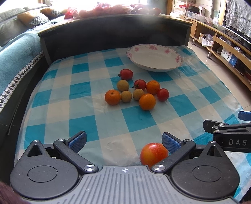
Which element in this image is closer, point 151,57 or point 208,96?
point 208,96

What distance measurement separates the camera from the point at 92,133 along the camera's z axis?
206mm

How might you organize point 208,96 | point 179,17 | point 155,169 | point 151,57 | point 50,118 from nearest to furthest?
point 155,169, point 50,118, point 208,96, point 151,57, point 179,17

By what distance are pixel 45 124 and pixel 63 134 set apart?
0.179ft

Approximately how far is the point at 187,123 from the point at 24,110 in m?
0.452

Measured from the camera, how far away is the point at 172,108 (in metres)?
0.245

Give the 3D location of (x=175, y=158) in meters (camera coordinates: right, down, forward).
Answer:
(0.034, 0.035, 0.069)

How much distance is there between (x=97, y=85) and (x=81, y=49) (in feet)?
0.754

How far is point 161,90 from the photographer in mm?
253

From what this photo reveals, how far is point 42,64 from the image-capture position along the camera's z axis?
16.33 inches

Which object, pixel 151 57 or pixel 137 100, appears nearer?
pixel 137 100

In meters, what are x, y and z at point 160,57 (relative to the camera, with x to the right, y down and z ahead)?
(0.127, -0.174, 0.378)

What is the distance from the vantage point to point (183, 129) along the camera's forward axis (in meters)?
0.211

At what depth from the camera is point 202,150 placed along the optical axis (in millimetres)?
77

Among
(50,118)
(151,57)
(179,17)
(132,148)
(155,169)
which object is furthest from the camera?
(179,17)

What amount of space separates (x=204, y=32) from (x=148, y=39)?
1412 mm

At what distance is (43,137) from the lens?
0.188 metres

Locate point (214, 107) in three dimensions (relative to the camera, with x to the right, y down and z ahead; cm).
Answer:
(23.0, 0.3, 23.9)

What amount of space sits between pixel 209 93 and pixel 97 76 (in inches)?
12.90

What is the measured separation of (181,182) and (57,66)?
46.5 cm

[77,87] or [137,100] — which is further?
[77,87]

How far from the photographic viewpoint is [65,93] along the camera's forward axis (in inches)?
10.70

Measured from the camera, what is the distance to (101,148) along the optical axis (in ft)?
0.618
